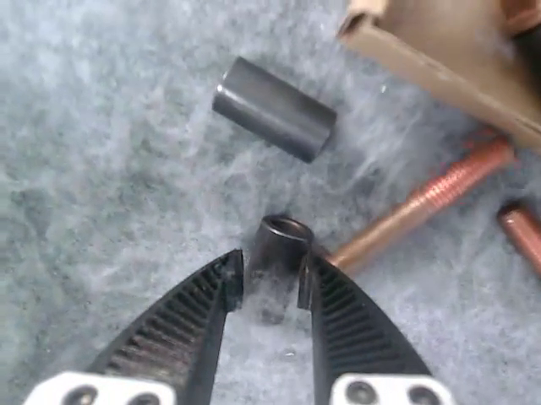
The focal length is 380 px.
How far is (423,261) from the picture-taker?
0.140 meters

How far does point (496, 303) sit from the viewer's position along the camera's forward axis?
0.476 ft

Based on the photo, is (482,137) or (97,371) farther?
(482,137)

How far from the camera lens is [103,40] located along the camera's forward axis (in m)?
0.119

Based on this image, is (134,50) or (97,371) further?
(134,50)

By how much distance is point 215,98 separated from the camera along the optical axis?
11.1cm

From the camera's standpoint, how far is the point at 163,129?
12.4 centimetres

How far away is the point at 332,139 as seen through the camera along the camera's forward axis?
0.408ft

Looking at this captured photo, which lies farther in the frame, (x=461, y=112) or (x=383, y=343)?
(x=461, y=112)

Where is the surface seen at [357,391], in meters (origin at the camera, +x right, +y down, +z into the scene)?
(0.016, 0.037, 0.075)

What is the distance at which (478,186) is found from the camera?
132mm

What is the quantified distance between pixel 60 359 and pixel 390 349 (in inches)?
5.11

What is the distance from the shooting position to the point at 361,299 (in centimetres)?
10.6

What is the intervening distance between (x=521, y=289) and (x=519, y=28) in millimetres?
92

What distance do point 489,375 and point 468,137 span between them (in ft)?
0.318

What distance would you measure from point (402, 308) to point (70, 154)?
0.429 ft

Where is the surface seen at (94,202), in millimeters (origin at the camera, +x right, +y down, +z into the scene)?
(-64, 0, 132)
